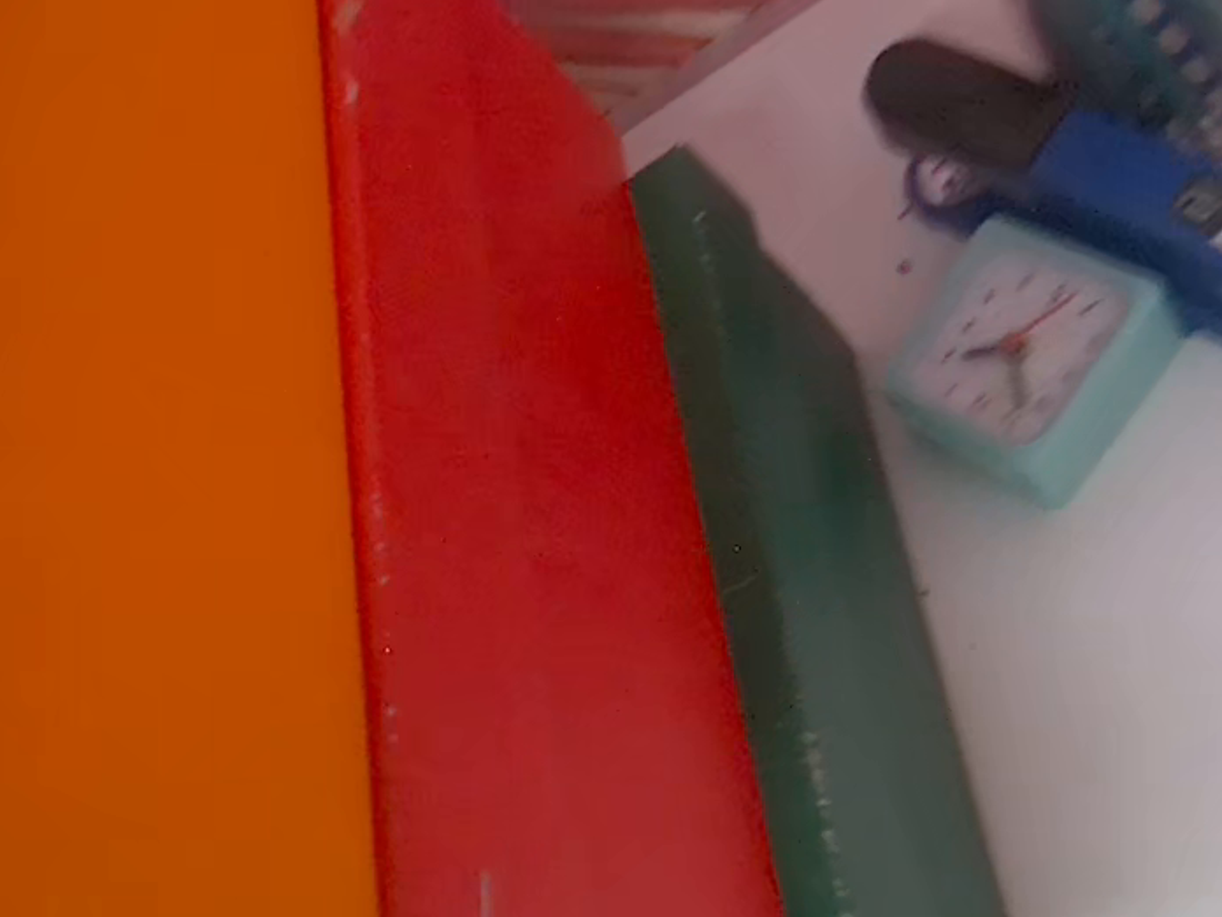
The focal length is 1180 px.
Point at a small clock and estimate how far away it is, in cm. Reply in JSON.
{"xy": [1049, 336], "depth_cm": 34.7}
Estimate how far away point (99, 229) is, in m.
0.16
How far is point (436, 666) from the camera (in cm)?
18.2
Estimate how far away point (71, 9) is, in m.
0.18
